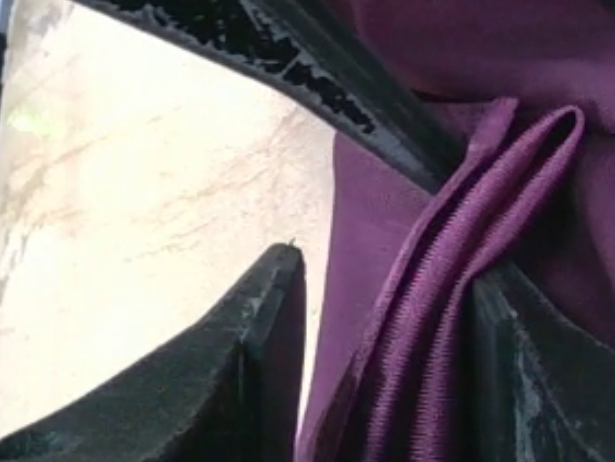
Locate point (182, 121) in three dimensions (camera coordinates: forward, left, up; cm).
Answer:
(27.8, 3.5, 3.2)

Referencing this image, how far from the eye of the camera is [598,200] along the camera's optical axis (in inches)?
5.21

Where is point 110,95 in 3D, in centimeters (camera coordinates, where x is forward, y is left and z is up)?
(32.4, 6.5, 4.6)

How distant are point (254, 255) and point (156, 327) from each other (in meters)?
0.042

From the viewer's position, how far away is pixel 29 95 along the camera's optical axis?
15.26 inches

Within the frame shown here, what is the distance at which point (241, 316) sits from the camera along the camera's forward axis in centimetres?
11.1

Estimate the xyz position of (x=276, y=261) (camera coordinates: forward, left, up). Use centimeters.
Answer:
(13.5, 0.4, -0.4)

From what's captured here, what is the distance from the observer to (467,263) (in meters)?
0.129

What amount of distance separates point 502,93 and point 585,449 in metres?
0.082

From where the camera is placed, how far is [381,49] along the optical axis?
0.154 meters

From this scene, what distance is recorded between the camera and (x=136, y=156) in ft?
0.963

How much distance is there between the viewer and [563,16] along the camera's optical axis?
0.142 meters

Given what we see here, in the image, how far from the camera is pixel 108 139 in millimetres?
315

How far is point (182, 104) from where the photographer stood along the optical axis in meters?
0.281

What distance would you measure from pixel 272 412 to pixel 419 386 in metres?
0.032

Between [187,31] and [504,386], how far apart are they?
54 millimetres
